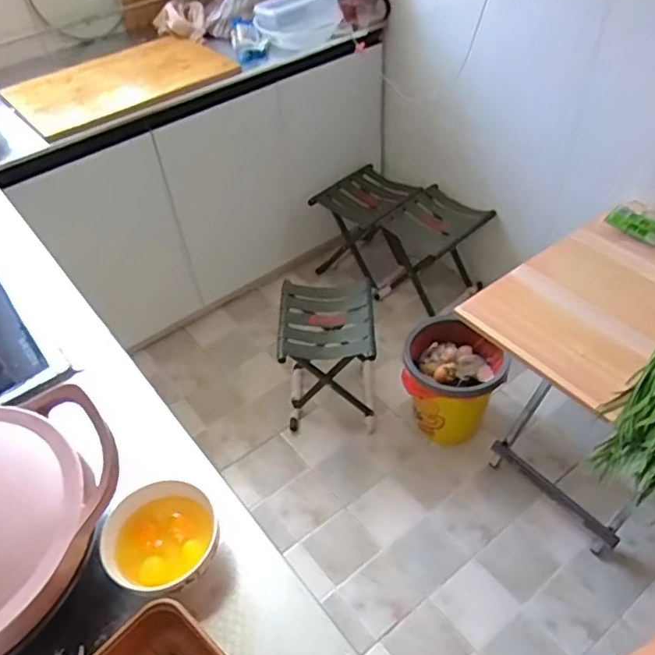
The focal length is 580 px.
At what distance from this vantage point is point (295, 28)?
178.1 cm

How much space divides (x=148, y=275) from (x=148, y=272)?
0.039ft

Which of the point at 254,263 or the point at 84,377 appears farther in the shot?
the point at 254,263

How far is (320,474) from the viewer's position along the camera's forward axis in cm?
173.0

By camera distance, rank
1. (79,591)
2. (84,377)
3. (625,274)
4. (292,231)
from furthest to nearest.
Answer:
(292,231)
(625,274)
(84,377)
(79,591)

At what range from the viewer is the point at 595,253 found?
4.740 feet

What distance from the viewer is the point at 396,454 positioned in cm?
179.7

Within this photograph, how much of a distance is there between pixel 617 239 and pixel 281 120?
1.107 m

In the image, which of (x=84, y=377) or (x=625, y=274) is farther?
(x=625, y=274)

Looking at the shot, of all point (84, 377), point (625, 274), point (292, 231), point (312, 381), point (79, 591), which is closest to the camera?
point (79, 591)

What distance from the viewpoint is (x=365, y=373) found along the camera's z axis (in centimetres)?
206.8

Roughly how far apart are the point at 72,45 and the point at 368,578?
191.1 cm

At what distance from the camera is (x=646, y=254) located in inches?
56.65

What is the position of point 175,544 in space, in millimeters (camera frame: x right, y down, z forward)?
(-175, 250, 657)

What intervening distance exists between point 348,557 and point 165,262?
117.0cm

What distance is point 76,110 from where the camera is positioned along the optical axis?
1.768 metres

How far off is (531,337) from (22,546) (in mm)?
1031

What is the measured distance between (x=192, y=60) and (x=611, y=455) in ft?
4.987

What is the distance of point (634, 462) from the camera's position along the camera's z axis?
1.042 meters

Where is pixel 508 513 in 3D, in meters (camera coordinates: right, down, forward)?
(0.524, 0.542, 1.666)

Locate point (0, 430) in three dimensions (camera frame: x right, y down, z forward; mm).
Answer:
(-400, 127, 707)

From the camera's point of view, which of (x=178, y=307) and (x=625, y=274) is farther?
(x=178, y=307)

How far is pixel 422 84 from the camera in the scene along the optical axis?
1991mm
